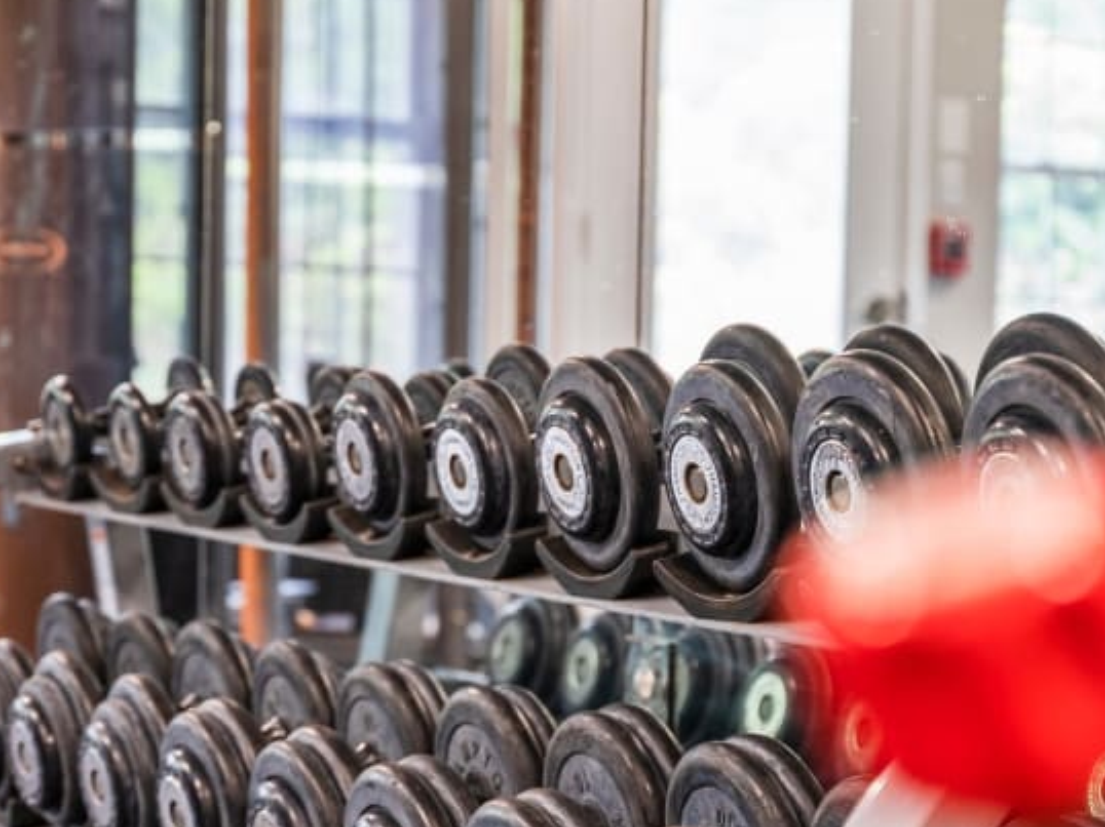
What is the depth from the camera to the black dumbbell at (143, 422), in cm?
291.8
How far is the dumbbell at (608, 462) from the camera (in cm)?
209.8
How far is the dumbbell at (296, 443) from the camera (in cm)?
260.2
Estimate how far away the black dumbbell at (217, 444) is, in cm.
275.2
